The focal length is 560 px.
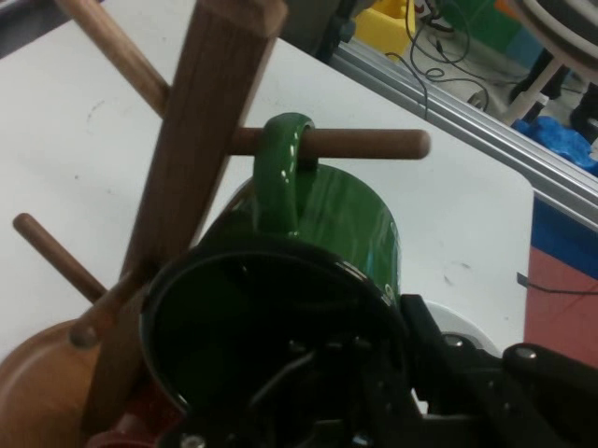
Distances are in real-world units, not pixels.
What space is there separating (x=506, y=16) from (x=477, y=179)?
212.9 centimetres

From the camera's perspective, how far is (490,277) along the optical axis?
2.058ft

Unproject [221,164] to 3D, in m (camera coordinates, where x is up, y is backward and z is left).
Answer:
(0.019, -0.184, 0.025)

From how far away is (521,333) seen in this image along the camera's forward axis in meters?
0.590

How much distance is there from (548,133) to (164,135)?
1.022 metres

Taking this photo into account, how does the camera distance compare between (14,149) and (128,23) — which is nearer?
(14,149)

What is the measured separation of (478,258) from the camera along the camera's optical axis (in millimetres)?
643

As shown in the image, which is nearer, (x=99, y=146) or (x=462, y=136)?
(x=99, y=146)

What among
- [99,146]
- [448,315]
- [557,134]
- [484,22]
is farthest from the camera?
[484,22]

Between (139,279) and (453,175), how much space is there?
58.9cm

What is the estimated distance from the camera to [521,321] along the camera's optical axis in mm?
601

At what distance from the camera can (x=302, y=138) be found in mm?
177

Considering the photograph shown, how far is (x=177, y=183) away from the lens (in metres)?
0.190

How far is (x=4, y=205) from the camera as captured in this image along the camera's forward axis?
0.458 m

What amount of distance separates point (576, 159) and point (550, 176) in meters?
0.128

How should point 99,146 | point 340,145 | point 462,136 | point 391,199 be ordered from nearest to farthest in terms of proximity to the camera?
point 340,145
point 99,146
point 391,199
point 462,136

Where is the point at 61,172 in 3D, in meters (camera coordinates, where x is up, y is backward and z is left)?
(0.045, -0.501, 0.210)

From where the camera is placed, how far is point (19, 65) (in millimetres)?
566

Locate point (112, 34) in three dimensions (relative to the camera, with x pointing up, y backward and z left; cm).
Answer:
(5.8, -17.4, 5.7)

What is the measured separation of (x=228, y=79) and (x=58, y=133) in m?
0.422

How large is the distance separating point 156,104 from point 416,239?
1.571 ft

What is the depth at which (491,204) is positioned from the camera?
0.721 meters

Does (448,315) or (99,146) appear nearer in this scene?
(448,315)
